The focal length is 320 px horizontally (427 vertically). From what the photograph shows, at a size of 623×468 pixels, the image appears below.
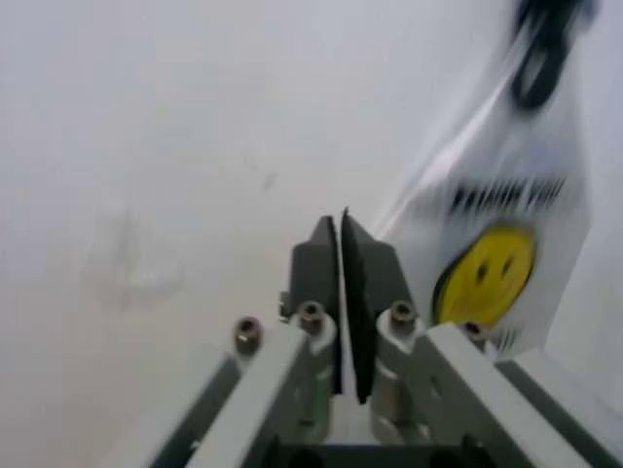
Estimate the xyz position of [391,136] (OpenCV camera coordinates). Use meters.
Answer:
(0.074, -0.069, 0.287)

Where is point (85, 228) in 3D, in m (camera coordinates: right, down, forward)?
(-0.177, -0.006, 0.246)

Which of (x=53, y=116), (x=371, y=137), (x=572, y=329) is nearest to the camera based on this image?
(x=53, y=116)

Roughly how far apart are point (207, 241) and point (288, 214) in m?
0.073

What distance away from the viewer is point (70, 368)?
0.915ft

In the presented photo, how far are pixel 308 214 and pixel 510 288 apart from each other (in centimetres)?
25.8

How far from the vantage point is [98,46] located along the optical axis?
0.211 m

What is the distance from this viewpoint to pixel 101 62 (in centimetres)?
21.4

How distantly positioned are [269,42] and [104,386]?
27.4 centimetres

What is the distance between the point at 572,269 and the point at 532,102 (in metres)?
0.218

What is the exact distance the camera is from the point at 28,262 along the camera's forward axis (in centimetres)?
24.3

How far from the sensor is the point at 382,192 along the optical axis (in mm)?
303

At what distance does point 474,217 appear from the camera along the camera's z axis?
305 mm

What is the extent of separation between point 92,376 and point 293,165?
0.233 metres

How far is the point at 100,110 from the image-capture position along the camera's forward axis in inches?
8.78

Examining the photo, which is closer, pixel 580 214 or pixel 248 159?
pixel 248 159

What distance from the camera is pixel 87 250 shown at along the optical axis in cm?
25.1

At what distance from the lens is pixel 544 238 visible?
0.367 metres

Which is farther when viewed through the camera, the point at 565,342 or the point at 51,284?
the point at 565,342

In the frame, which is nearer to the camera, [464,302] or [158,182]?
[158,182]

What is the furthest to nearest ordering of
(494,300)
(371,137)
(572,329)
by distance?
(572,329)
(494,300)
(371,137)

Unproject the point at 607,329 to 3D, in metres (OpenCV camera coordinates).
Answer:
(0.455, 0.103, 0.483)

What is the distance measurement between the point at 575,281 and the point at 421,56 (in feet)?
1.125
